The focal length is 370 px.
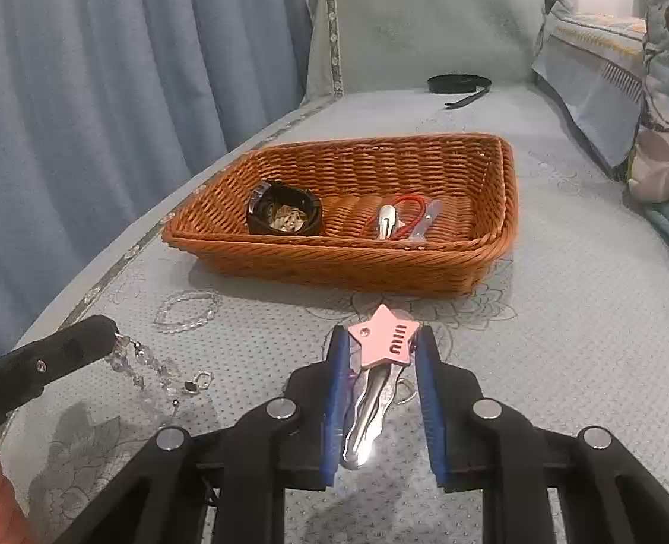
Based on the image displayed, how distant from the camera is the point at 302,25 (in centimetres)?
112.0

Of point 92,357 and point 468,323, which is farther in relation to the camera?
point 468,323

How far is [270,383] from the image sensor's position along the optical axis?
0.23m

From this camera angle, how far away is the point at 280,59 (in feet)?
3.52

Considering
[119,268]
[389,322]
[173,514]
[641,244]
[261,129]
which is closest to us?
[173,514]

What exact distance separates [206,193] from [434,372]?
0.32 meters

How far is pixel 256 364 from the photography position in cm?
24.3

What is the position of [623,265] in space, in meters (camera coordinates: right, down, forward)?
(0.242, -0.002, 0.239)

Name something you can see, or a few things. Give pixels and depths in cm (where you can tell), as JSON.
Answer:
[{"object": "star hair clip", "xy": [383, 341], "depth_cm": 11.9}, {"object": "basket", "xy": [362, 264]}, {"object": "crystal bracelet", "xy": [158, 371]}, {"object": "bedcover", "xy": [594, 318], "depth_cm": 20.8}]

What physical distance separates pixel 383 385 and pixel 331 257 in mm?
119

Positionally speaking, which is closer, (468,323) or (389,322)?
(389,322)

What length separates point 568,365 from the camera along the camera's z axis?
0.609 feet

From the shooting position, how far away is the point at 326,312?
26.8 cm

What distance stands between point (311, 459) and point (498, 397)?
15.4 centimetres

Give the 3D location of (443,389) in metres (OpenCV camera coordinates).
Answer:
(0.027, 0.030, 0.086)

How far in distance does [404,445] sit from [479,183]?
0.25 m

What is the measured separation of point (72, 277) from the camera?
0.54 metres

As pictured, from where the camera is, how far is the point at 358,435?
105mm
